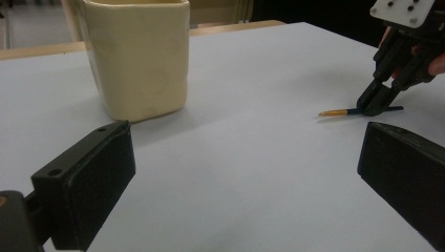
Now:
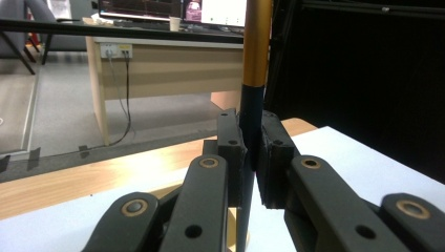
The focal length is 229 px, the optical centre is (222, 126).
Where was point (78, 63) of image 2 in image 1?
[50, 5]
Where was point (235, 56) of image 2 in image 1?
out of view
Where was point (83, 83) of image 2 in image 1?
[59, 25]
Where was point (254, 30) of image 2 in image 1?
moved
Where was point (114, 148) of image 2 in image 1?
hidden
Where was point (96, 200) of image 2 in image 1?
[69, 56]
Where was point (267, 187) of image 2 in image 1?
on the gripper
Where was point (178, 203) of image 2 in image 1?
on the gripper
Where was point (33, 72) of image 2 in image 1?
[2, 16]
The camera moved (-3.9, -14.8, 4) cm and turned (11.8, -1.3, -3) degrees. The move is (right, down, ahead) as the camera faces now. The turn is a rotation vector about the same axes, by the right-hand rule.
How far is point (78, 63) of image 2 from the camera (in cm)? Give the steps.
Same point in image 1: (50, 5)
Lens distortion: small
Corrected for the turn = (50, 5) rotated by (-11.8, 1.3, 3) degrees = (76, 54)
Parallax in y = 54 - 63 = -9 px, too small to triangulate
Estimated depth: about 318.4 cm
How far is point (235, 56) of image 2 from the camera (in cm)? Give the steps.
Same point in image 1: out of view, so can't triangulate
Estimated depth: about 178.3 cm
